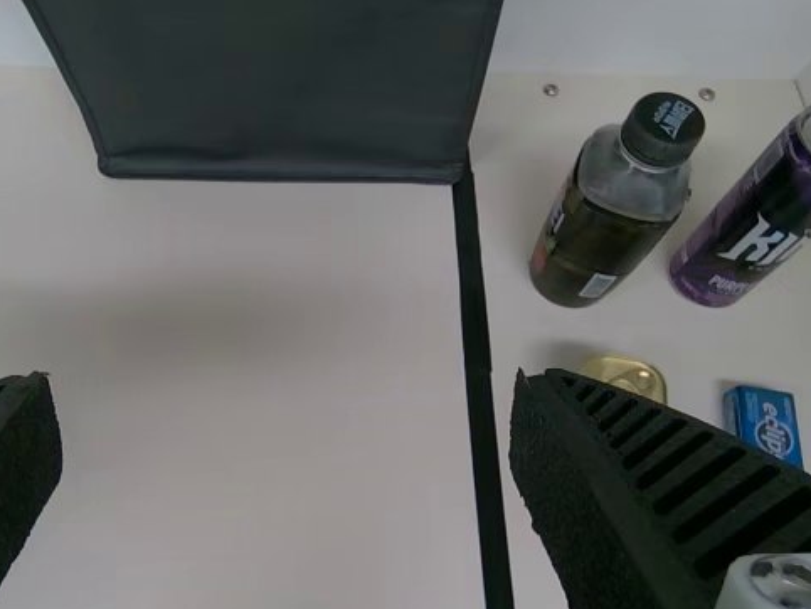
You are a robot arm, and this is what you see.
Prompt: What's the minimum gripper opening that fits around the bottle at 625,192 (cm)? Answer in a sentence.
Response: The physical width of the bottle at 625,192 comes out to 6.8 cm.

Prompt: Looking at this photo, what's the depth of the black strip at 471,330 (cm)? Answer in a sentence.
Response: In camera coordinates, the black strip at 471,330 has a depth of 49.0 cm.

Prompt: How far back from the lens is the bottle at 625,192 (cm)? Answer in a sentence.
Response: The bottle at 625,192 appears at a camera distance of 38.5 cm.

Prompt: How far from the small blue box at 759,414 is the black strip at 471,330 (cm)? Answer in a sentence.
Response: The 3D distance between the black strip at 471,330 and the small blue box at 759,414 comes to 19.7 cm.

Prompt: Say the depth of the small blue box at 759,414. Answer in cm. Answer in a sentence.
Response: In this image, the depth of the small blue box at 759,414 is roughly 43.3 cm.

